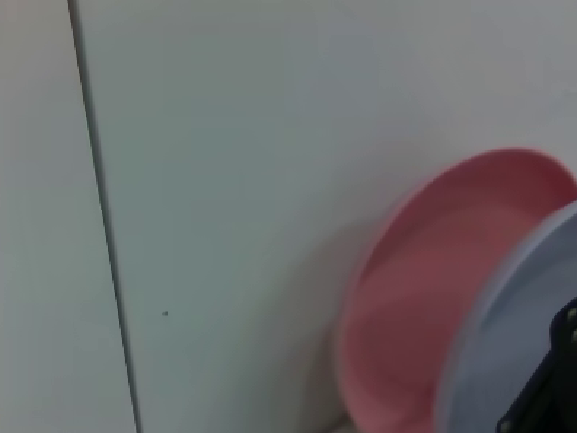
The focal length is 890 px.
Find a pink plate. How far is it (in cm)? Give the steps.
Location: (418, 279)
Edges: (360, 427), (515, 149)
Size in pixels = √((515 − 360)² + (427 − 149)²) = 318 px
Physical size ≈ 18.1 cm
Depth = focal length × physical size / size in pixels = 890 × 18.1 / 318 = 50.7 cm
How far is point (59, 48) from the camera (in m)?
0.381
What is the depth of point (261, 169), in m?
0.480
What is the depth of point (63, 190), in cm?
40.8
